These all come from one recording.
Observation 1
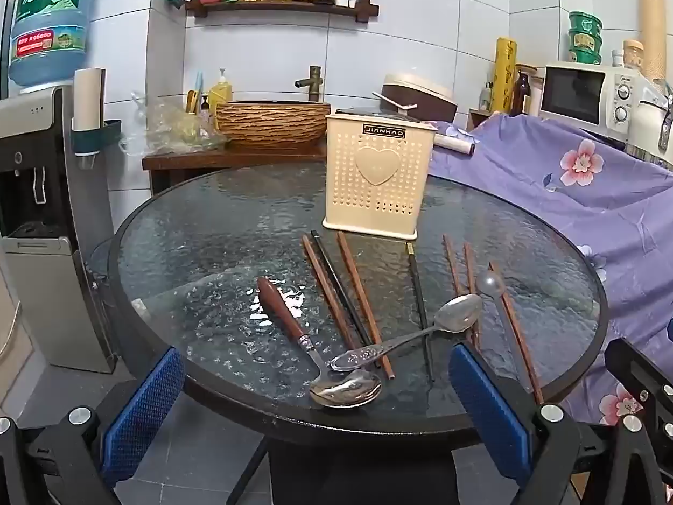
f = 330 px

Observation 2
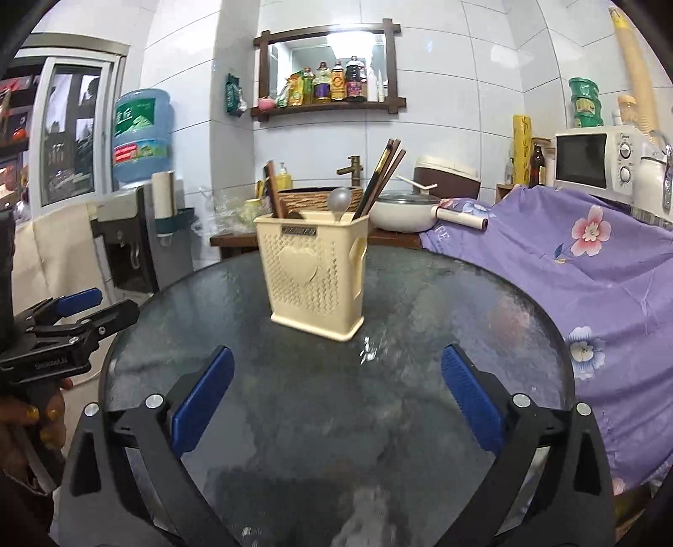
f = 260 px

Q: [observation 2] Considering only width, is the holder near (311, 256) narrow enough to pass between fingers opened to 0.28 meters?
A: yes
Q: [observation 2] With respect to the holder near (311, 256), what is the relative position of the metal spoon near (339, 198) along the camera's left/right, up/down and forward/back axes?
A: right 0.034 meters; up 0.083 meters; forward 0.036 meters
